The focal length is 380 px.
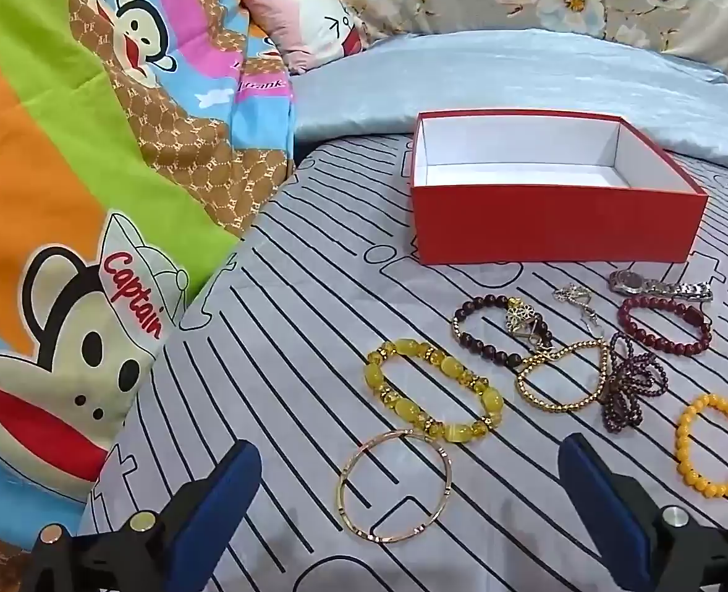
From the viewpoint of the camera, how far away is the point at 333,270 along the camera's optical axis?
0.30m

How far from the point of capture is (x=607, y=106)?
1.402 feet

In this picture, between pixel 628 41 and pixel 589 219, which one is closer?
pixel 589 219

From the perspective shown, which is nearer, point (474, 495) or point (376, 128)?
point (474, 495)

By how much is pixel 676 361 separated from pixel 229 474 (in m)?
0.25

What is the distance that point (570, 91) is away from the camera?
48.2cm

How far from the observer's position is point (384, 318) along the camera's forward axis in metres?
0.25

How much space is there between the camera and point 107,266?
24.9 centimetres

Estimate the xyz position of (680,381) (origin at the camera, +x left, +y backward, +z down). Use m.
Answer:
(-0.191, -0.167, 0.048)

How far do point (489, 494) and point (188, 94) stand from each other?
609mm

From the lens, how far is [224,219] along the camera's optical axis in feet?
1.50

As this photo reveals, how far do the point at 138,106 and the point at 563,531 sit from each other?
1.713 feet

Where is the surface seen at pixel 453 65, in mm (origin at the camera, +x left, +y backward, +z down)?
(-167, -663, -477)

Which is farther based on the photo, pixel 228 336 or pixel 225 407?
pixel 228 336

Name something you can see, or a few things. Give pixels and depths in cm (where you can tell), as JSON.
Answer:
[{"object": "yellow chunky bead bracelet", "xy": [434, 390]}, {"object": "tangled purple bead strand", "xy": [633, 385]}, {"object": "metal watch", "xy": [657, 285], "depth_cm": 21.6}, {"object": "thin gold bangle", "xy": [395, 485]}, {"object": "gold charm", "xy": [521, 314], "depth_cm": 22.4}, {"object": "small gold-bead bracelet", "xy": [562, 375]}]

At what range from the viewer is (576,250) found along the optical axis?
0.809 feet

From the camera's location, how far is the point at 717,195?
0.29 m

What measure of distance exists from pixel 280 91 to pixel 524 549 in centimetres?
67.4
